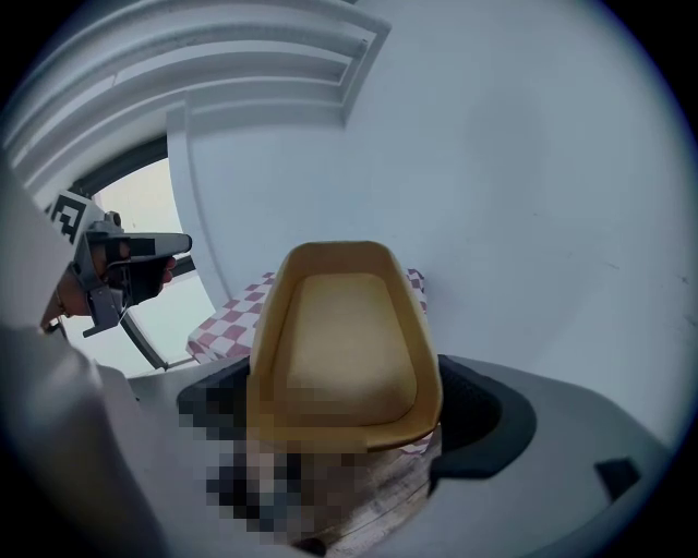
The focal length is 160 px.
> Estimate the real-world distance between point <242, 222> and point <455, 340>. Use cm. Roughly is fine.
125 cm
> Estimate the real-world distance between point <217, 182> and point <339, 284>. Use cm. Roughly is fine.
98 cm
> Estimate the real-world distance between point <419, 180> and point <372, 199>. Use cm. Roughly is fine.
33 cm
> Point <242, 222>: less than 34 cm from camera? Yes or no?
No
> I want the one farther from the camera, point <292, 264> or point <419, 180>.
Point <419, 180>
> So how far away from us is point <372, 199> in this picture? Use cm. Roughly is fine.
89 cm
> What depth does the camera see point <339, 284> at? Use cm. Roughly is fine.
14 cm
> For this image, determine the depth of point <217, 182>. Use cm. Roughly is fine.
65 cm
